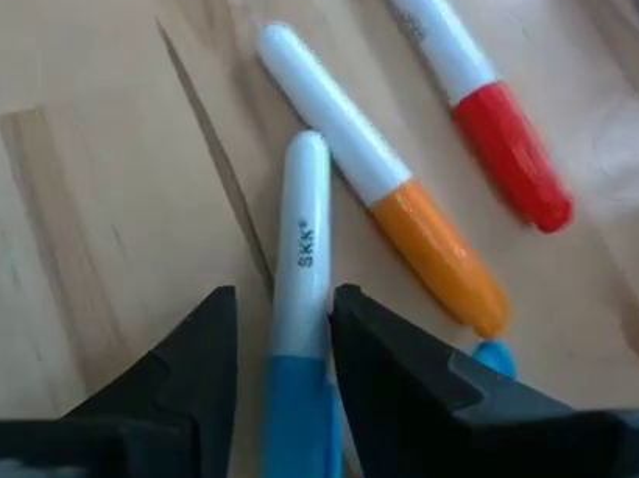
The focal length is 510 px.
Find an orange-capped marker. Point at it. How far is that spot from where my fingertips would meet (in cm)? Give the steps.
Where the fingertips would meet: pixel (295, 316), depth ~ 10.9 cm
Orange-capped marker: pixel (440, 256), depth ~ 11.2 cm
Forward = object depth - fingertip depth = 11.2 - 10.9 = 0.3 cm
Right of the fingertips ~ 3.2 cm
Down from the fingertips ~ -1.3 cm
Total distance = sqrt(forward**2 + right**2 + down**2) = sqrt(0.3**2 + 3.2**2 + (-1.3)**2) = 3.5 cm
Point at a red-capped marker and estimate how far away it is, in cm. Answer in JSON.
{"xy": [491, 120], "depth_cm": 12.3}
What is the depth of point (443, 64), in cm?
12.8
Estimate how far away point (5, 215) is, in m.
0.110
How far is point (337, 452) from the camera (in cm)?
10.1
